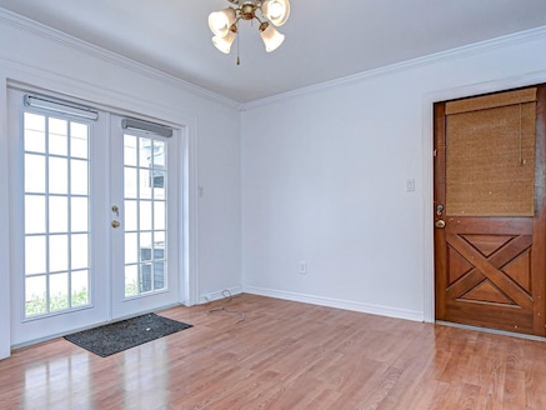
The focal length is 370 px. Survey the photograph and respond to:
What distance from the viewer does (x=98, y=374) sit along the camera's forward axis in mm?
2261

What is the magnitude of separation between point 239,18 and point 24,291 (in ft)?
8.27

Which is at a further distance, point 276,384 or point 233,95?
point 233,95

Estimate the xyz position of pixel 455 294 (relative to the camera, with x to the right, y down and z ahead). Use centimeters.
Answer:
(162, 81, 361)

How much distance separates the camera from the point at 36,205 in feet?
8.87

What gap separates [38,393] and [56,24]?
2.55 m

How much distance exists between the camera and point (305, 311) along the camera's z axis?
396 centimetres

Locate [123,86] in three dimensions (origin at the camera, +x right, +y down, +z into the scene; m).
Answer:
(-1.42, -1.11, 3.27)

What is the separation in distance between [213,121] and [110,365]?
294cm

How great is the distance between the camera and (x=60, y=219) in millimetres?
2867

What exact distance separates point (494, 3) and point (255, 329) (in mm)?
3082

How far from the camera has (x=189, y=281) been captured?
13.2ft

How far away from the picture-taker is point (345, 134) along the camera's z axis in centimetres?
410

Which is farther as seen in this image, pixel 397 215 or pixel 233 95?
pixel 233 95

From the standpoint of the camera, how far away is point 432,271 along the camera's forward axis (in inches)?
144

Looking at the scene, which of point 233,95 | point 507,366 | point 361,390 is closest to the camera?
point 361,390

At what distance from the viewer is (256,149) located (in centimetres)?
477

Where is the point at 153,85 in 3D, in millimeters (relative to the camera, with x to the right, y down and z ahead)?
(-1233, -1220, 3583)

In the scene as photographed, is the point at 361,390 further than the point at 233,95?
No

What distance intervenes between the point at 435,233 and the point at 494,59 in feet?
5.19

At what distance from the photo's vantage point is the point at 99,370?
91.2 inches

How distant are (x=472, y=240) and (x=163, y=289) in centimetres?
301

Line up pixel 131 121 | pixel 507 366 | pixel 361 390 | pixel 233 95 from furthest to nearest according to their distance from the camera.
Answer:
pixel 233 95 → pixel 131 121 → pixel 507 366 → pixel 361 390
